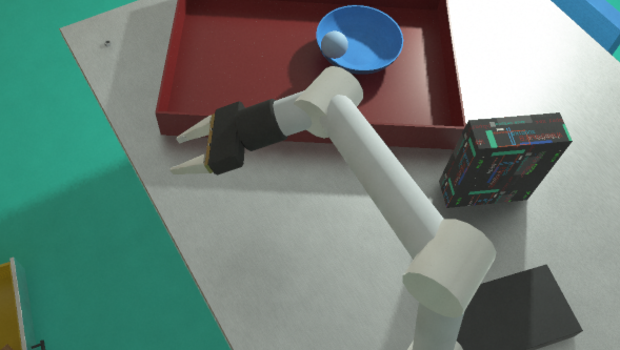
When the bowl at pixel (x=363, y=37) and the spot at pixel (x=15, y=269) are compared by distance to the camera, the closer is the bowl at pixel (x=363, y=37).
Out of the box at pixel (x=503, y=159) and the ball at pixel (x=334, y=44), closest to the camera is the box.
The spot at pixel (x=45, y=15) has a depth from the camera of 2.48 metres.
